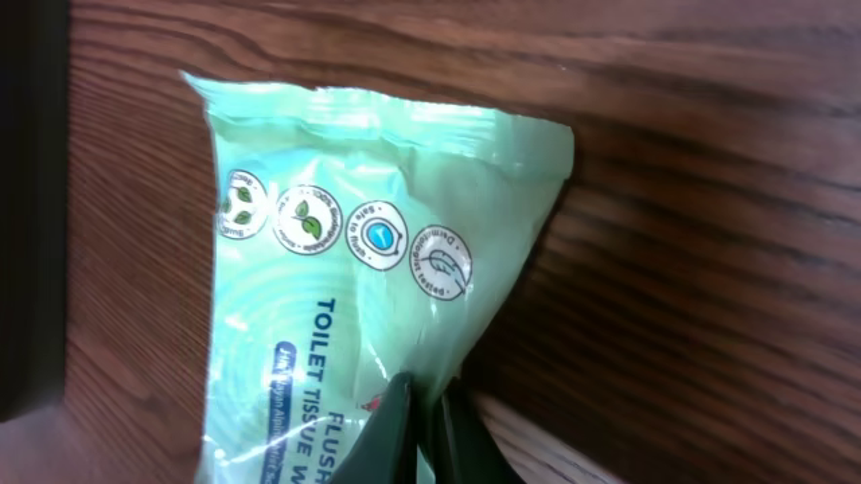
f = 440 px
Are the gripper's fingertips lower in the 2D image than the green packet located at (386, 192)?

yes

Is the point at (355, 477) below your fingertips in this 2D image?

yes

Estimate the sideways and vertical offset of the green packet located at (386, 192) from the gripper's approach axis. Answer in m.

0.009 left and 0.039 up

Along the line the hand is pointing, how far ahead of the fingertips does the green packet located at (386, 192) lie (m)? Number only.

0.026

